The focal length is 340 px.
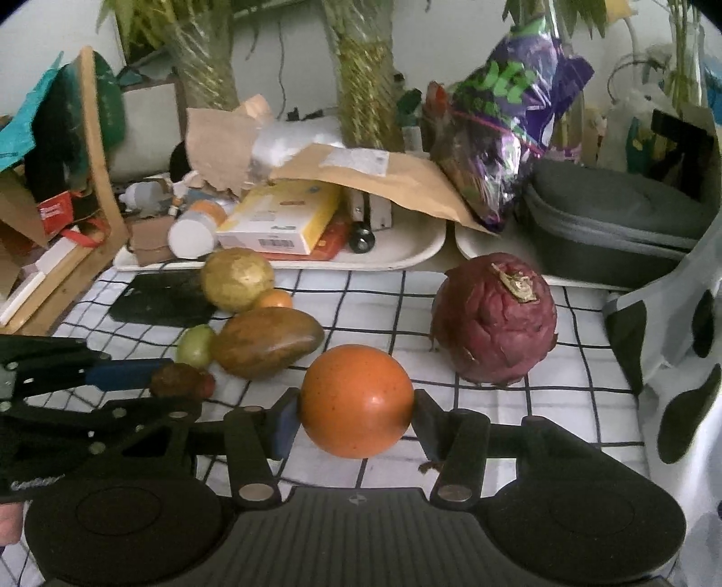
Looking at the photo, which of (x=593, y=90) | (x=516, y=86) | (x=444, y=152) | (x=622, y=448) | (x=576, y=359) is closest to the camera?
(x=622, y=448)

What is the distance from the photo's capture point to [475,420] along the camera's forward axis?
0.091 m

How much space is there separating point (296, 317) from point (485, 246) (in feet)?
0.565

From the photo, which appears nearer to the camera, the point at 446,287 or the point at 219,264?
the point at 446,287

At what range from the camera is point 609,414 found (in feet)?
0.532

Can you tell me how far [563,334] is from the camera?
0.215 m

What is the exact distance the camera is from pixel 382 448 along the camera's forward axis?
123 millimetres

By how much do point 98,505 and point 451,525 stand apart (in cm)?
6.2

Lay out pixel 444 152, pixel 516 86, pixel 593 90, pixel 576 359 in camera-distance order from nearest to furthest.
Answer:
pixel 576 359
pixel 516 86
pixel 444 152
pixel 593 90

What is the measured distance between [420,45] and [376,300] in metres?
0.749

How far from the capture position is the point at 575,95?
225 mm

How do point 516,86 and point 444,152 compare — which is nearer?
point 516,86

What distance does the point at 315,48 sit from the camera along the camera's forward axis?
27.32 inches

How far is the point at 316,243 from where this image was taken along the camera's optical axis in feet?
1.062

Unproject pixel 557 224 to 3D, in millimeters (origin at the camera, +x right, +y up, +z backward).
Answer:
(144, 65, -208)

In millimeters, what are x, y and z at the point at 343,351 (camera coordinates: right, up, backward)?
(-6, -15, -131)

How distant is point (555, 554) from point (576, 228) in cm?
22.7

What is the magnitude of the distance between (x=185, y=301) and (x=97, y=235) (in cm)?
59.8

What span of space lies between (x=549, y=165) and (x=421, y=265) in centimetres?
15.6

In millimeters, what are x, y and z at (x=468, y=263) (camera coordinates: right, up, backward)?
(64, 29, -186)

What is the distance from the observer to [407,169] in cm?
29.3

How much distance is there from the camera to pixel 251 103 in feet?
1.337

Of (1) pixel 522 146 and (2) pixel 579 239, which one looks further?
(1) pixel 522 146
